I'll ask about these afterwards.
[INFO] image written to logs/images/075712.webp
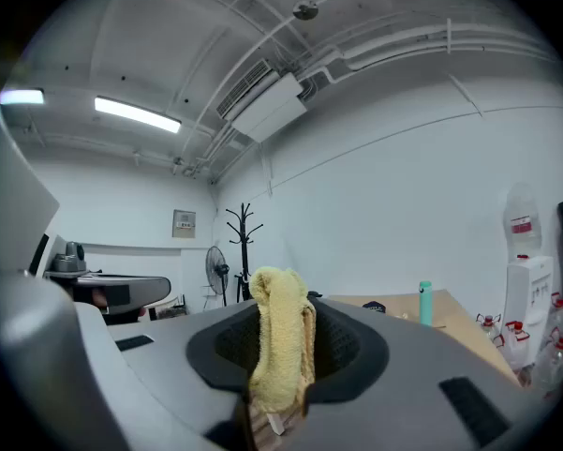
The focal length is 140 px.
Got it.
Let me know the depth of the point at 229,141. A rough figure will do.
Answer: 2.2 meters
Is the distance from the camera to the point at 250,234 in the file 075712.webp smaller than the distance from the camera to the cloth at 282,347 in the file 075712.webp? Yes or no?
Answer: No
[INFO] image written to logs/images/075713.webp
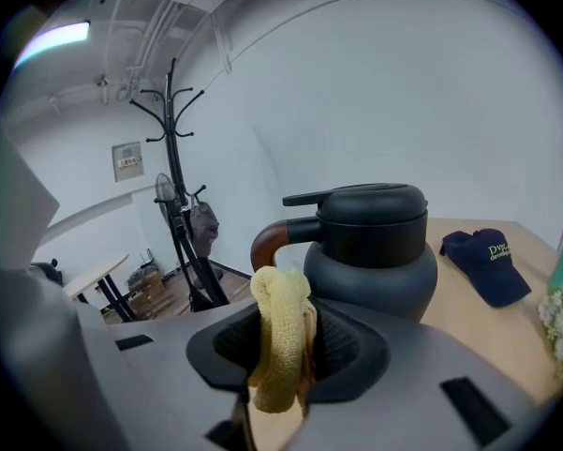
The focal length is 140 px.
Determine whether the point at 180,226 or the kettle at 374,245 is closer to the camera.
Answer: The kettle at 374,245
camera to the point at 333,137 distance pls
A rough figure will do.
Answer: 0.7 meters
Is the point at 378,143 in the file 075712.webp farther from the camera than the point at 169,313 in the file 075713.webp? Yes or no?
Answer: No
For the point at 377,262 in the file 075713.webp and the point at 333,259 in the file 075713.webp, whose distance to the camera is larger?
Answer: The point at 333,259 in the file 075713.webp
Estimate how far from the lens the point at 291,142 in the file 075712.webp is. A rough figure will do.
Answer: 1.9 meters
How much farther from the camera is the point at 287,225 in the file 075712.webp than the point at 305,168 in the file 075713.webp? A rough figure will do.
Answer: 1.0 meters
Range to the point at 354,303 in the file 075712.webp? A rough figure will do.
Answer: 1.0 meters
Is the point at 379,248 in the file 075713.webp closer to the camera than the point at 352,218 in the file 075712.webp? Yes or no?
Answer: Yes
